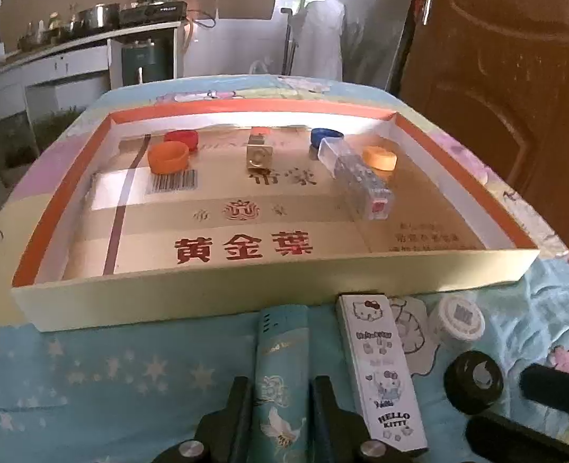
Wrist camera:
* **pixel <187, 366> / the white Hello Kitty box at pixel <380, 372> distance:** 8 centimeters
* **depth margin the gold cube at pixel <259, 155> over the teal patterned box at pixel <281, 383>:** 12 centimeters
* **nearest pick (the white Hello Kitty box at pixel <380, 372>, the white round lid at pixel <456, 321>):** The white Hello Kitty box
